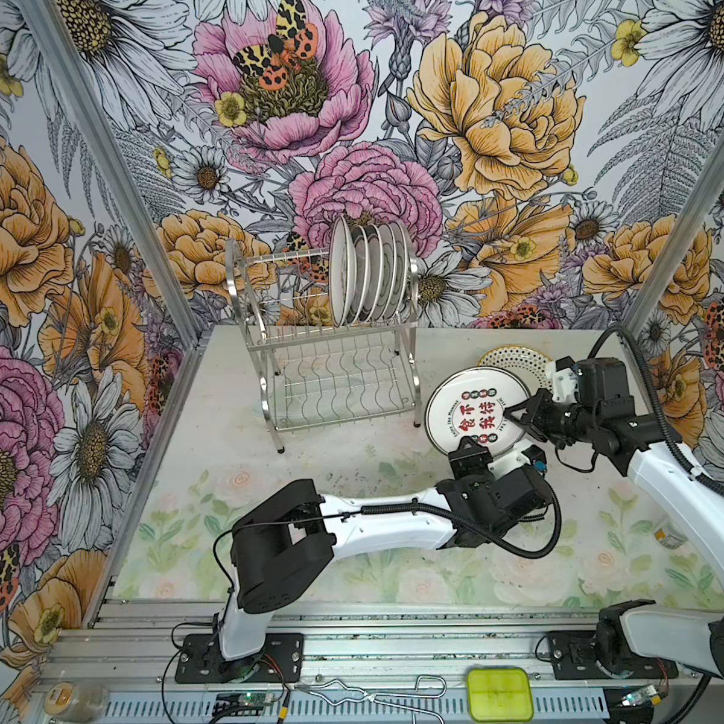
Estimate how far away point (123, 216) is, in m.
0.959
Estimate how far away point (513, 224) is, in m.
1.039
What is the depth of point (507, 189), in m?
0.974
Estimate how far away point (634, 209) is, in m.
1.007
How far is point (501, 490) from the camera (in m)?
0.621
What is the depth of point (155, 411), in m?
1.101
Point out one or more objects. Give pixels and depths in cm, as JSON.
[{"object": "green square lid box", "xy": [496, 695], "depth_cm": 70.5}, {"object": "bent metal wire hook", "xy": [334, 691], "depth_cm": 72.7}, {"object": "small green circuit board", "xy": [236, 699], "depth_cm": 72.0}]
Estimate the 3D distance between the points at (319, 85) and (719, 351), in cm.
93.9
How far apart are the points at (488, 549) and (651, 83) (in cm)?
90.5
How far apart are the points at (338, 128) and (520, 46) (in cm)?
34.9
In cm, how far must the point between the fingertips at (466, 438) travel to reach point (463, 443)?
2.0
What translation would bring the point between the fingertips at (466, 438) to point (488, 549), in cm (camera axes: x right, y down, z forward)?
5.1, 21.9, 5.1
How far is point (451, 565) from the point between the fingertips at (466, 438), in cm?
24.2
